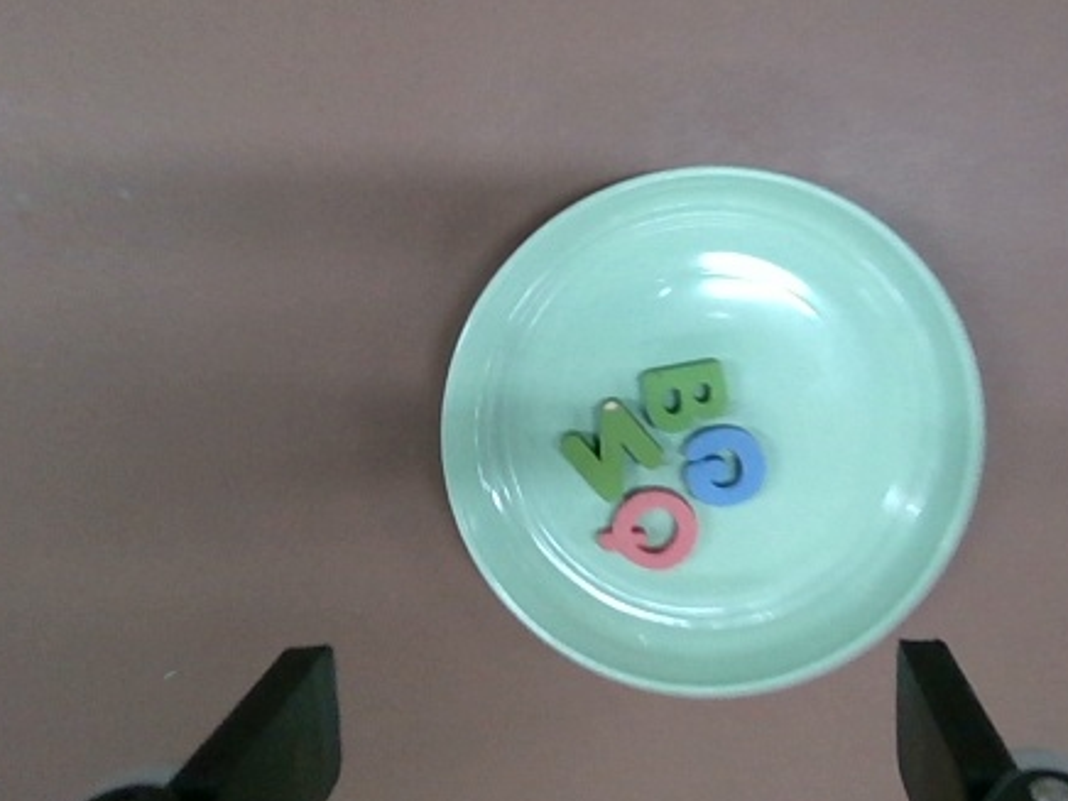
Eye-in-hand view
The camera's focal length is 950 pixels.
The pale green plate measures 200 mm across.
